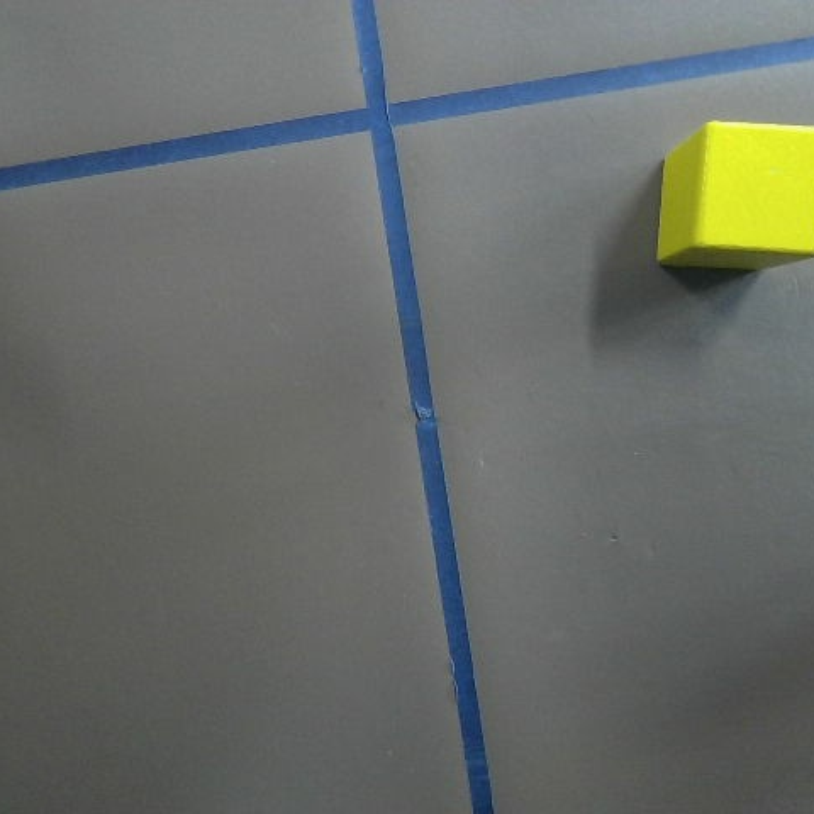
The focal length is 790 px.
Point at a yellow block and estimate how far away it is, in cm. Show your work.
Location: (748, 190)
Edge pixels: (740, 270), (747, 123)
Apparent size = √((747 - 740)² + (270 - 123)²) = 147 px
Real size ≈ 6.0 cm
Depth = focal length × real size / apparent size = 790 × 6.0 / 147 = 32.2 cm
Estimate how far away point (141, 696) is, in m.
0.37
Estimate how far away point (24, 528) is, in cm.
36.2
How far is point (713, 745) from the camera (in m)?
0.36
